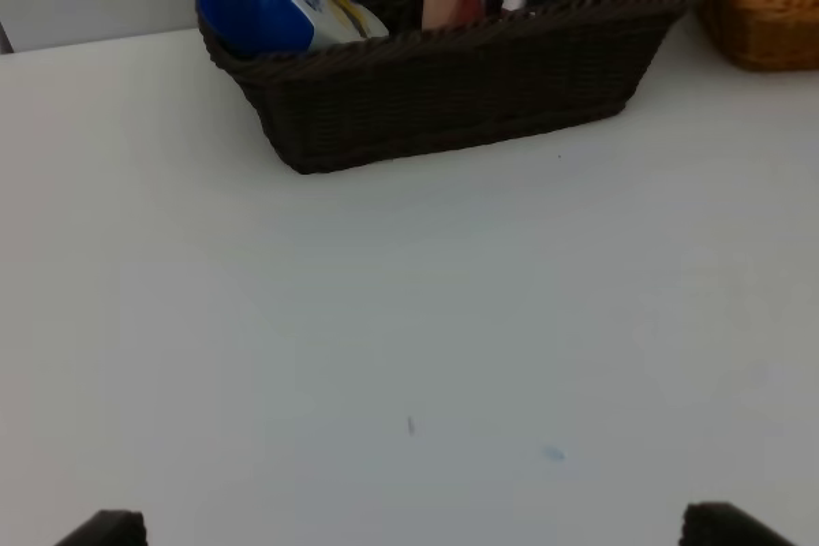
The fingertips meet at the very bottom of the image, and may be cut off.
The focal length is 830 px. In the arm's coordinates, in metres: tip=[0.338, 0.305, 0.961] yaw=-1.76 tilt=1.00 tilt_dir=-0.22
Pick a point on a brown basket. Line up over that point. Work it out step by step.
Brown basket: pixel (556, 67)
Going straight down, the gripper lands: below the picture
Error right in the picture: about 0.107 m
Error up in the picture: about 0.365 m
Picture right, in the arm's axes = (cos(yaw), sin(yaw)) = (cos(-1.76), sin(-1.76)) = (-0.188, -0.982)
Picture up, in the arm's axes = (-sin(yaw), cos(yaw)) = (0.982, -0.188)
Move = error right * picture right + error up * picture up = 0.107 * (-0.188, -0.982) + 0.365 * (0.982, -0.188) = (0.338, -0.174) m
New position = tip + move = (0.338, 0.305) + (0.338, -0.174) = (0.676, 0.131) m
Length of the move = sqrt(0.338^2 + (-0.174)^2) = 0.380 m
Lined up to begin with (within 0.02 m)? 0.380 >= 0.02, so no
